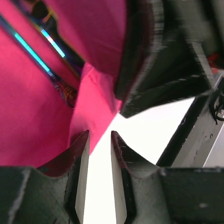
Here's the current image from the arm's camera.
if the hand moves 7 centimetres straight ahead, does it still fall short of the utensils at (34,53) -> No
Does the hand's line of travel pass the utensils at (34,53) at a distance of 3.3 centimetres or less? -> No
